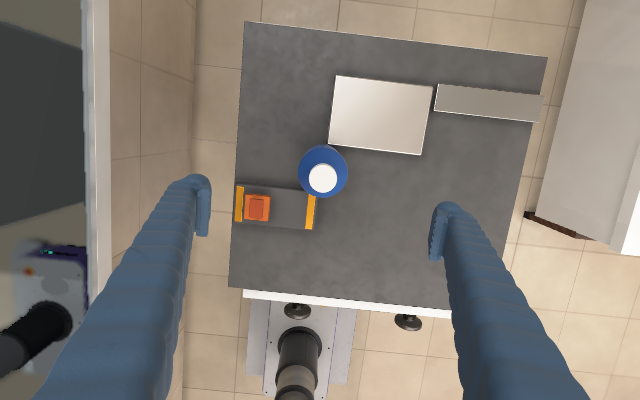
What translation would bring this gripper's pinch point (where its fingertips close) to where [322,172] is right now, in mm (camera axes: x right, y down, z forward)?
(2, -53, 199)

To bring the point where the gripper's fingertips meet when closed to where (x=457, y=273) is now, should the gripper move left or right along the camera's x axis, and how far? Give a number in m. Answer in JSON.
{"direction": "right", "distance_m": 0.070}

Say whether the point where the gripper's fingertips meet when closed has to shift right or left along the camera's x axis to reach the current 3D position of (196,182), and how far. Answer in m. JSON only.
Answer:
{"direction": "left", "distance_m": 0.101}

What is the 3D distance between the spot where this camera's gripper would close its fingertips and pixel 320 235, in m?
0.452

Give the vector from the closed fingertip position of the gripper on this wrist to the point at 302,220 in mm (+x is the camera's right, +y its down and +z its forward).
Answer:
(-38, 32, 418)

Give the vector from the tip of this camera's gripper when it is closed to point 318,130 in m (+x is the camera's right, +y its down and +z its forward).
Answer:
(-0.004, -0.156, 0.403)

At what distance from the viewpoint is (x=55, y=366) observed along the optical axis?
71mm

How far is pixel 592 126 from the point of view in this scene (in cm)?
127.4

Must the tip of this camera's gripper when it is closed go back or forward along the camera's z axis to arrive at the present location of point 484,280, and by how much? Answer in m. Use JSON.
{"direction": "back", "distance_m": 0.158}

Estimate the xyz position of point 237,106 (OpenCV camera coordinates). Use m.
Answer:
(-0.373, -0.423, 1.536)

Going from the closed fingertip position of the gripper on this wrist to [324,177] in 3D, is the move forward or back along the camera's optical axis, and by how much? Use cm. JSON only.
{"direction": "forward", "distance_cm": 20.1}

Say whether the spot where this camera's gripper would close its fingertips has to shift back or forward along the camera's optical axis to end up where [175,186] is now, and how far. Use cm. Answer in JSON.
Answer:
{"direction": "back", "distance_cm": 3.8}

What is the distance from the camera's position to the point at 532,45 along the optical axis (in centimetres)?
148.3

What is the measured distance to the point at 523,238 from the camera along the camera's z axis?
1.655 m

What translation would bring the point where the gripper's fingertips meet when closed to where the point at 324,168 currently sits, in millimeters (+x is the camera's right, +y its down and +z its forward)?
(5, -58, 198)

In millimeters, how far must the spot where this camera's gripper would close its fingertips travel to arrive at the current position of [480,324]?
198

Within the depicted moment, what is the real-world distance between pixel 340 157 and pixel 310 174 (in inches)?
3.29

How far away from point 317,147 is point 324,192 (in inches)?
4.38

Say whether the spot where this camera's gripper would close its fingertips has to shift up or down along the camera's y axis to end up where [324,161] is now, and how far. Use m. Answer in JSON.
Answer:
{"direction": "up", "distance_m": 0.073}

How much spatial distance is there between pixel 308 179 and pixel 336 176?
5.9 cm
